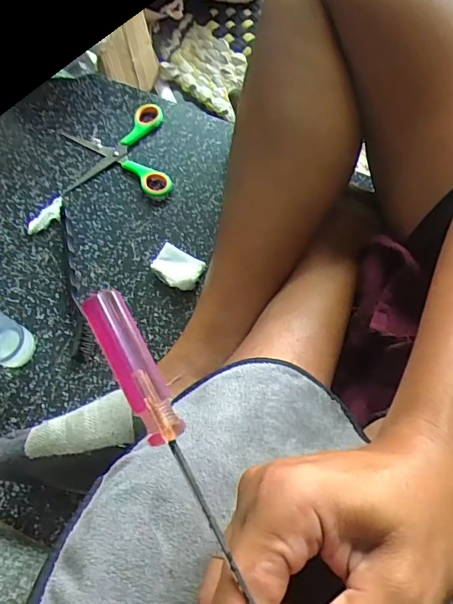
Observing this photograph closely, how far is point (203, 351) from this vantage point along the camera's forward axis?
1.469 ft

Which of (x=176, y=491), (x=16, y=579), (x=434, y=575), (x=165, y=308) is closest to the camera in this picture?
(x=434, y=575)

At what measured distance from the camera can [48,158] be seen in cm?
56.8

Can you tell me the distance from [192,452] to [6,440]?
208 mm

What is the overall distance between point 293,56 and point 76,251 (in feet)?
0.979

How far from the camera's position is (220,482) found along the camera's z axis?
0.267 metres

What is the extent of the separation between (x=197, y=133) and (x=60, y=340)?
0.291 metres

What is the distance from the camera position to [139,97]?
0.599 metres

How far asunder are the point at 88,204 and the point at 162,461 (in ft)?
1.184

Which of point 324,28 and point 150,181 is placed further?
point 150,181

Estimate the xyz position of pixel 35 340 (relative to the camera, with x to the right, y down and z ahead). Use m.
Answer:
(-0.199, 0.040, 0.504)

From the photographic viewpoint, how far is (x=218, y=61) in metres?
0.797

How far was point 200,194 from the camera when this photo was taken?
56.2 centimetres

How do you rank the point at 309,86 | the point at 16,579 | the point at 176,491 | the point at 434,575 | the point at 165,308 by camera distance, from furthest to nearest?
the point at 165,308
the point at 309,86
the point at 16,579
the point at 176,491
the point at 434,575

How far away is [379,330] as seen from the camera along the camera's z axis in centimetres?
44.4

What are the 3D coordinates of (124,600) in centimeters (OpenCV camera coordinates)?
(-4.6, 13.5, 21.9)

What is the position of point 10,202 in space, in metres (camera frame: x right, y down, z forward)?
(-0.246, -0.113, 0.550)

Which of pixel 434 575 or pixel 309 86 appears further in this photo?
pixel 309 86

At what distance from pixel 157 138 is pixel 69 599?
0.489 metres

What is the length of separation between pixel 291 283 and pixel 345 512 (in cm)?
29.1

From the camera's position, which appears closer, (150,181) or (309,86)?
(309,86)

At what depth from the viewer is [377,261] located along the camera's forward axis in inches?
17.80

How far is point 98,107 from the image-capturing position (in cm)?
58.9
